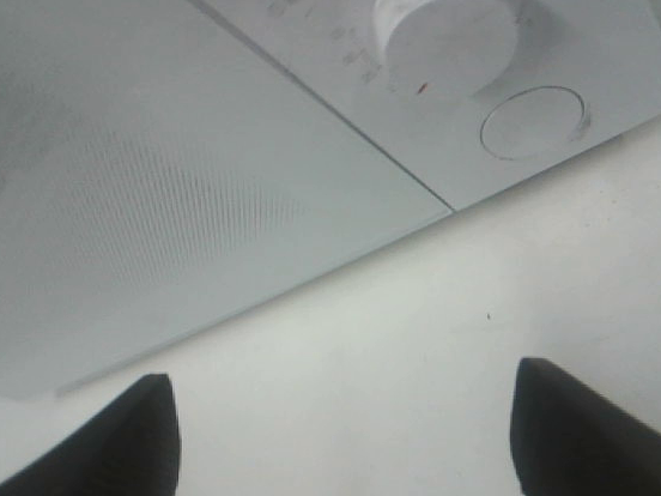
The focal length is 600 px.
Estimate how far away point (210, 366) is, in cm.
33.3
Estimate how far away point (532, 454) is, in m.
0.11
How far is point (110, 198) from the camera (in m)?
0.23
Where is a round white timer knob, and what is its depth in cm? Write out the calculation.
Location: (447, 41)
Edge pixels: (376, 42), (516, 42)
Apparent size = 516 - 376 = 140 px
Actual size ~ 3.7 cm
Distance = focal length * actual size / apparent size = 600 * 3.7 / 140 = 15.9 cm
